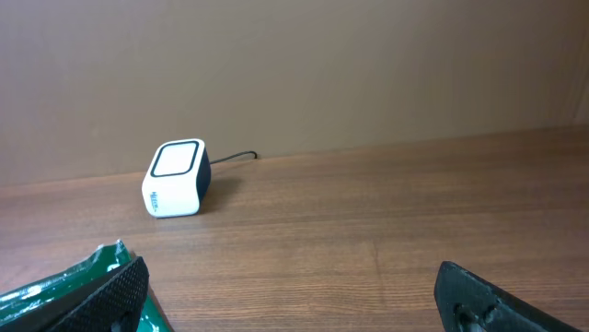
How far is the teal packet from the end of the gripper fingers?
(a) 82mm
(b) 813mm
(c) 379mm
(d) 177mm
(c)
